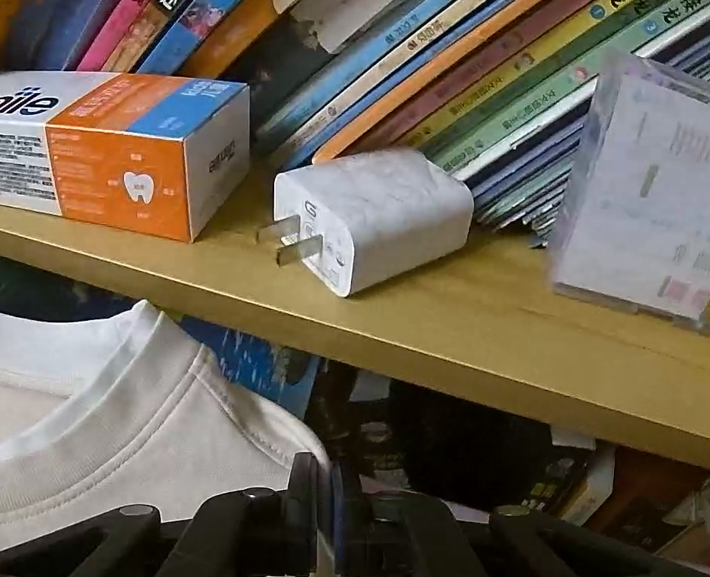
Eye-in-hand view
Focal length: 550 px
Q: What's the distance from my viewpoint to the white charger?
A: I'd estimate 15.9cm.
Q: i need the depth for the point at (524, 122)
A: 16.6cm from the camera.
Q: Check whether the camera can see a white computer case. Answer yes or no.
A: no
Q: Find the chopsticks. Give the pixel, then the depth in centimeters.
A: I don't see any chopsticks in this image.
